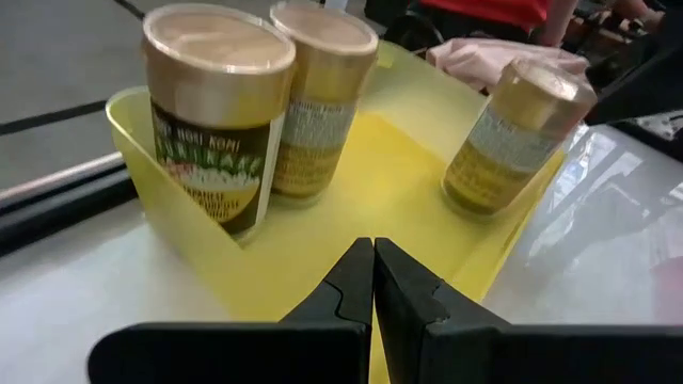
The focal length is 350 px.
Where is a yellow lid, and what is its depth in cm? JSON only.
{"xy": [219, 38], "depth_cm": 13.7}
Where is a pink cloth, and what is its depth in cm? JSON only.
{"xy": [473, 59], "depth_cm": 42.0}
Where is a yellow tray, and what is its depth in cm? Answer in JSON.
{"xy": [382, 202], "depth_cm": 26.3}
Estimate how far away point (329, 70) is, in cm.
16.4
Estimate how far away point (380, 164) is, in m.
0.30
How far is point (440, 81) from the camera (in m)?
0.31
